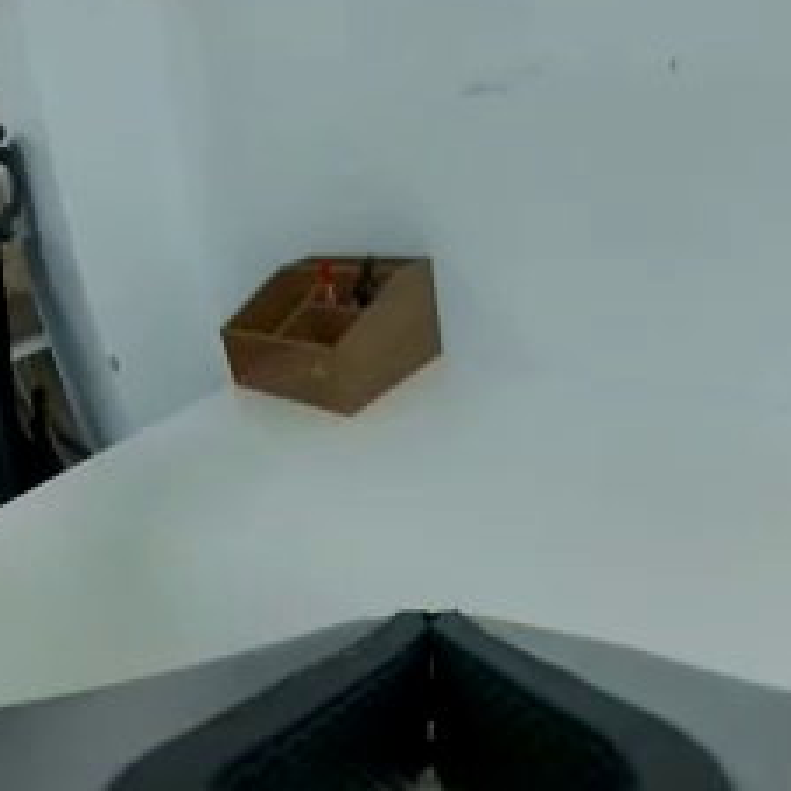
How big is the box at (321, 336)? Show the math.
Physical size ≈ 23.7 cm
Edge pixels: (225, 336), (439, 336)
Size in the image = 439 - 225 = 214 px
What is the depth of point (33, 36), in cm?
58.6
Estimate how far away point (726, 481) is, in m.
0.36
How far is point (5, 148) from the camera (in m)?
0.70
